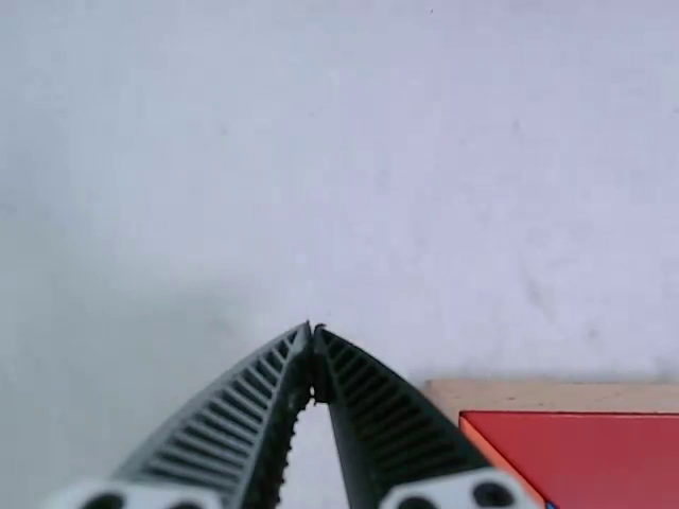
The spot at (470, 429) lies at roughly 6.2 in from the camera.
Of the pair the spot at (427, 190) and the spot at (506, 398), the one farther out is the spot at (427, 190).
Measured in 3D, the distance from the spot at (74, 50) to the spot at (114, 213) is 3.1 in.
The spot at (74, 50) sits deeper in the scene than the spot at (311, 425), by 1.7 in.
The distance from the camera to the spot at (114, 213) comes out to 7.1 in.
